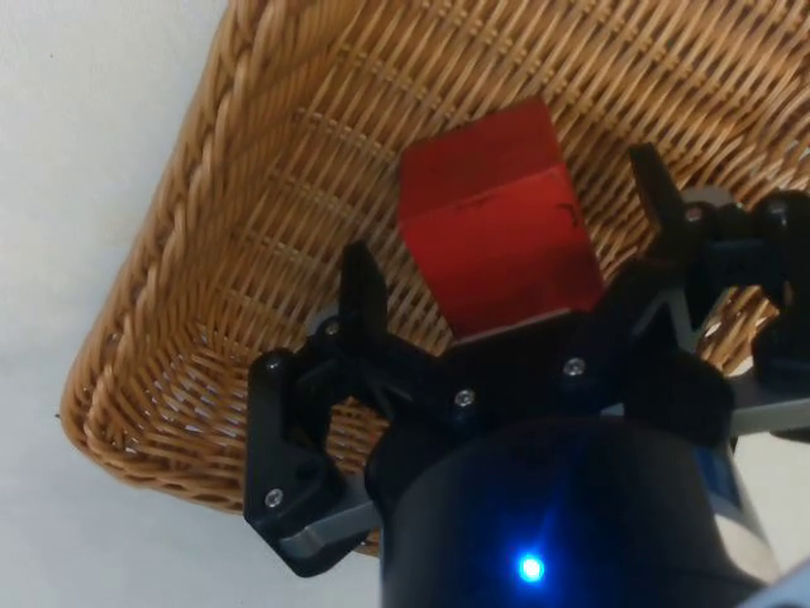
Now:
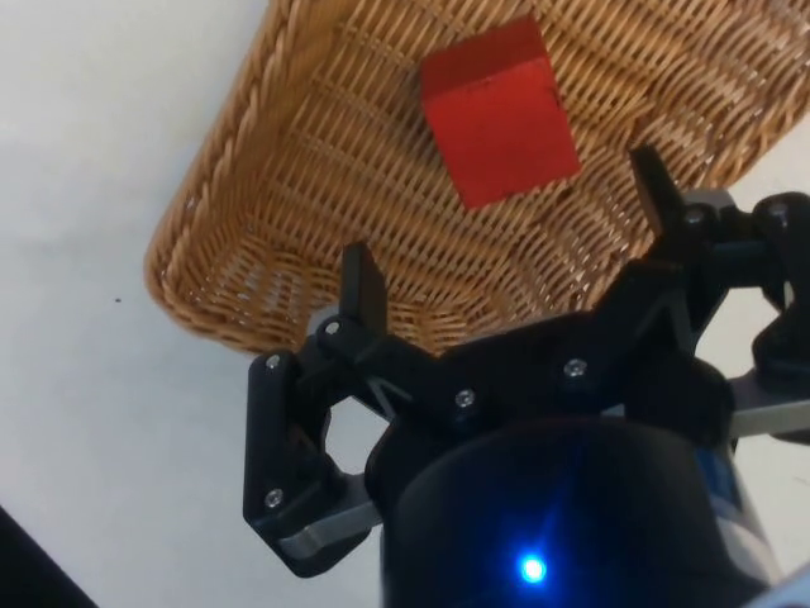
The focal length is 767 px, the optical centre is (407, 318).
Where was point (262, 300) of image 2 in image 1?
[217, 432]
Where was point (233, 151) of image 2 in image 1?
[158, 281]
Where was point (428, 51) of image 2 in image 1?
[411, 140]
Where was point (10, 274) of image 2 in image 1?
out of view
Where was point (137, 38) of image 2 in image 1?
[53, 126]
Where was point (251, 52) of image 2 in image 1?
[170, 166]
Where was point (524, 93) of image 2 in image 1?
[531, 210]
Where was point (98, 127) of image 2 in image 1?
[15, 227]
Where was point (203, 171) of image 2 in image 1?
[122, 304]
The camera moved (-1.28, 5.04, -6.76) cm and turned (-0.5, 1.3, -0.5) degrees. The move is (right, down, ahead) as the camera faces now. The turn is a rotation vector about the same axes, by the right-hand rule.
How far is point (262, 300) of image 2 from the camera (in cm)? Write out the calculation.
Match in image 1: (217, 432)
Lens distortion: small
Corrected for the turn = (217, 432) rotated by (0.5, -1.3, 0.5) degrees = (198, 424)
Parallax in y = 424 - 300 = 124 px
Pixels from centre = 424 - 318 = 106 px
Depth = (focal length × move down - pixels from centre × move ahead) / parallax = (767 × 5.04 - 106 × (-6.76)) / 124 = (3865.68 - (-716.56)) / 124 = 4582.24 / 124 = 37.0 cm
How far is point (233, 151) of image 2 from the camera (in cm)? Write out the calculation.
Match in image 1: (158, 281)
Lens distortion: small
Corrected for the turn = (158, 281) rotated by (0.5, -1.3, 0.5) degrees = (139, 272)
Parallax in y = 272 - 151 = 121 px
Pixels from centre = 272 - 318 = -46 px
Depth = (focal length × move down - pixels from centre × move ahead) / parallax = (767 × 5.04 - (-46) × (-6.76)) / 121 = (3865.68 - 310.96) / 121 = 3554.72 / 121 = 29.4 cm
